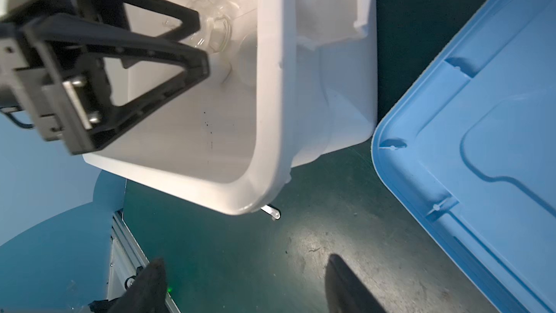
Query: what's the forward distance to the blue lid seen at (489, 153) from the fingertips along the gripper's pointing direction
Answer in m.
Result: about 0.084 m
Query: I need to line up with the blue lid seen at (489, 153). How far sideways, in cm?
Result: right: 17.1 cm
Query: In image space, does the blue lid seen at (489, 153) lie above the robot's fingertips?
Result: yes
